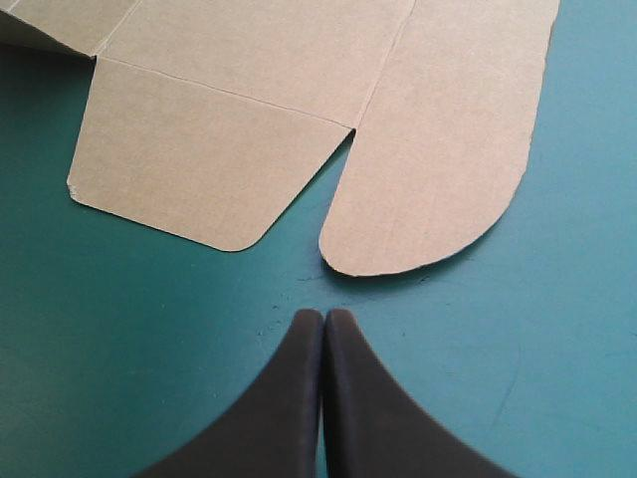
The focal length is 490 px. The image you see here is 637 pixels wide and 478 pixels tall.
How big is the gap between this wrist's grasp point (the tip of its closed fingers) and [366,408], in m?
0.046

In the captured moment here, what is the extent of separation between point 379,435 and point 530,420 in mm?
180

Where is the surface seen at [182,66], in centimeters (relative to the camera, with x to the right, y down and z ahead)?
(-8.6, -9.5, 31.5)

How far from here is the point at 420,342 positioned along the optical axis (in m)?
0.233

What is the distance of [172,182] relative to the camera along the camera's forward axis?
0.276 meters

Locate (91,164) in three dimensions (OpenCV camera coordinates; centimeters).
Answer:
(-12.9, -2.9, 28.3)

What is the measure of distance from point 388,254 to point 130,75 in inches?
7.82

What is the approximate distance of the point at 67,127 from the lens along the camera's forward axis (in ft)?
0.974

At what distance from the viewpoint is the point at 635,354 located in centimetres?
22.8

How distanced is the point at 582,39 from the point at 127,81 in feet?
0.955

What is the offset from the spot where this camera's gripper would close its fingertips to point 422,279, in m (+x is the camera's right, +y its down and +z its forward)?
(0.051, 0.000, 0.124)

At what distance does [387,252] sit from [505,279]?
59 mm

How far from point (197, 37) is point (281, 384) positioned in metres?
0.292

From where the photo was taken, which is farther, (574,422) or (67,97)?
(67,97)

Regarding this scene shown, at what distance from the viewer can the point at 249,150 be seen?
28.4 centimetres

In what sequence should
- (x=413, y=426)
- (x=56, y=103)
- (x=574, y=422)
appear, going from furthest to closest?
(x=56, y=103)
(x=574, y=422)
(x=413, y=426)

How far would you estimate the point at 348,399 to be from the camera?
0.262 ft

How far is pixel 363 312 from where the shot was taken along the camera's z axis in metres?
0.240

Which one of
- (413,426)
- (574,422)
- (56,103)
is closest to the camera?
(413,426)

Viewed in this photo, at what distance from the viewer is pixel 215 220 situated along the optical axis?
265 millimetres

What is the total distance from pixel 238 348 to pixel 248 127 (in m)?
0.128

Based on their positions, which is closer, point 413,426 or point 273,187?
point 413,426

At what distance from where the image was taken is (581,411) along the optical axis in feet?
0.715

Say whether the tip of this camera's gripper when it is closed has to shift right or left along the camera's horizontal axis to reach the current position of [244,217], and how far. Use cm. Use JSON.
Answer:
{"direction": "left", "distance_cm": 4.1}

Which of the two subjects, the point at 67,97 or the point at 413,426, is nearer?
the point at 413,426

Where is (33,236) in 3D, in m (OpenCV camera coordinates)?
(-0.152, 0.011, 0.265)

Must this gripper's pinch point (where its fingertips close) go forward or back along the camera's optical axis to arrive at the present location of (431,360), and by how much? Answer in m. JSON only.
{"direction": "forward", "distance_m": 0.107}
